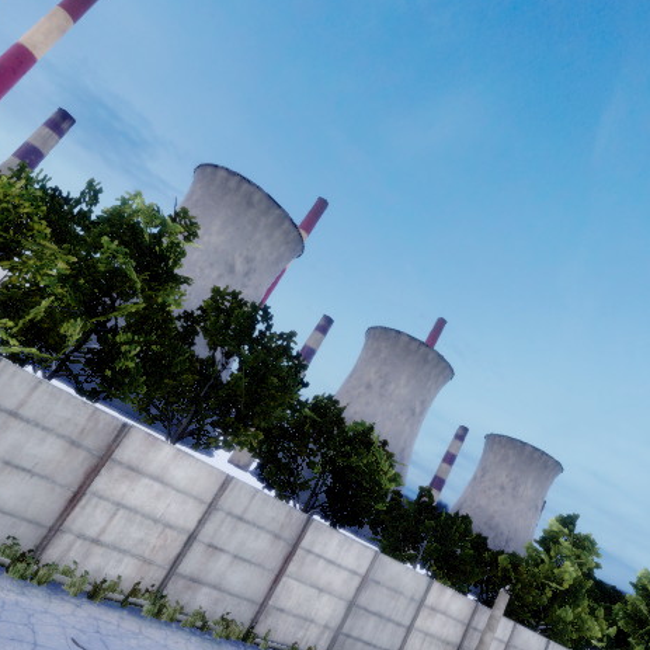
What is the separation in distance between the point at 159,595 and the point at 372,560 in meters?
6.76

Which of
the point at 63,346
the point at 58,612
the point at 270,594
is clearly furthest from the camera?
the point at 63,346

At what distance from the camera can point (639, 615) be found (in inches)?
1070

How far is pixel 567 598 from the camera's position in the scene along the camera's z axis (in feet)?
75.4

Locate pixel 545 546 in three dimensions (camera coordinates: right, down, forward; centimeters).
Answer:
(1332, 1336, 2455)

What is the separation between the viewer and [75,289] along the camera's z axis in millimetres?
14156

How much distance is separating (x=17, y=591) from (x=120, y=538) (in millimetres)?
2368

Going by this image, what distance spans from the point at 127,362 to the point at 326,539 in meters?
8.26

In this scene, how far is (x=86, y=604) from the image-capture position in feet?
32.7

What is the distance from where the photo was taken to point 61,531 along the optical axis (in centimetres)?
1078

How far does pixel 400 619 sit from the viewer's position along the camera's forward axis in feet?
49.1

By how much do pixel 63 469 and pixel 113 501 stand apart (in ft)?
4.53

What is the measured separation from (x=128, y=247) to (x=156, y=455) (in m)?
7.00

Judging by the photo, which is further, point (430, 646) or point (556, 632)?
point (556, 632)

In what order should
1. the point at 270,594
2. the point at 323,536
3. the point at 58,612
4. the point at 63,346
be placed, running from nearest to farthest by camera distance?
the point at 58,612 < the point at 270,594 < the point at 323,536 < the point at 63,346

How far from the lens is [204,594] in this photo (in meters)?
12.1

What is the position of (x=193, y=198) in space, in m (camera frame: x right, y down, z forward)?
(-22.76, -21.82, 85.71)

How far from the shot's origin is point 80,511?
10984mm

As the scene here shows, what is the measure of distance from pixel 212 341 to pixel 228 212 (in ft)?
230

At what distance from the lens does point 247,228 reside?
274ft

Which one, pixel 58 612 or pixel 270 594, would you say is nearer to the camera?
pixel 58 612

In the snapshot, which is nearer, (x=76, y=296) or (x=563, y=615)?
(x=76, y=296)

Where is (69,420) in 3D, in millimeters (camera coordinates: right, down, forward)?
(-5861, 2291, 10921)
